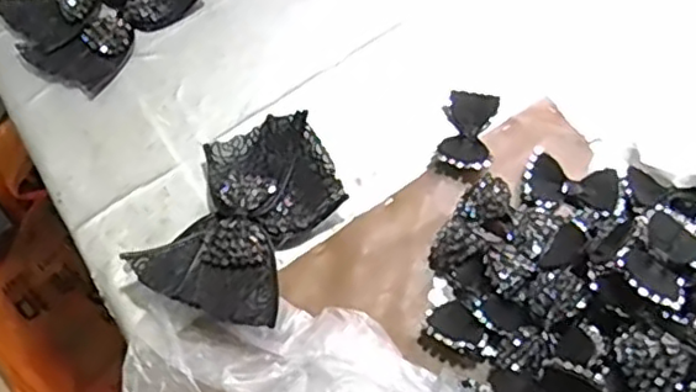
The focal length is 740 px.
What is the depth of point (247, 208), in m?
0.650
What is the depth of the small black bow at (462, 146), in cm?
70.4
